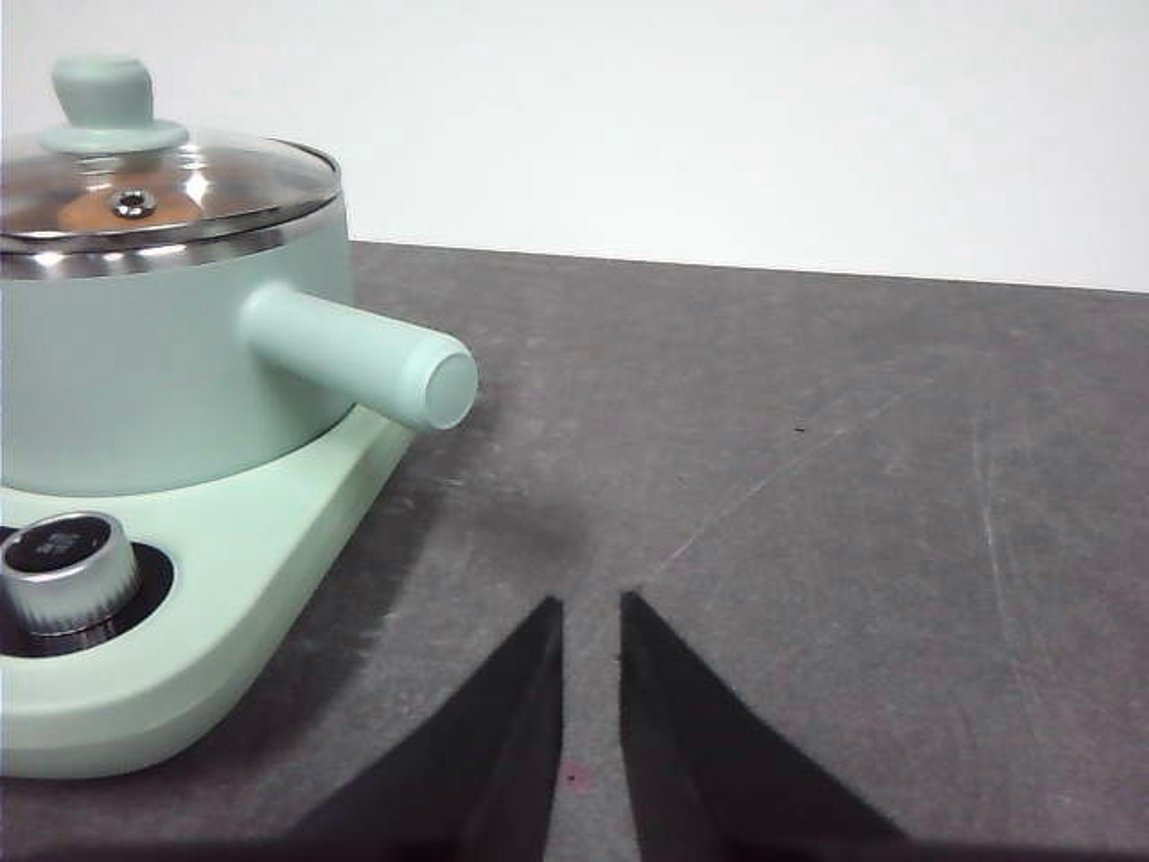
Could you tell me the width of the handle near x=408, y=372? Answer: about 1.1 inches
Checking: how far is the pot from my camera right now? Answer: about 10.5 inches
What's the depth to the lid? Answer: about 10.6 inches
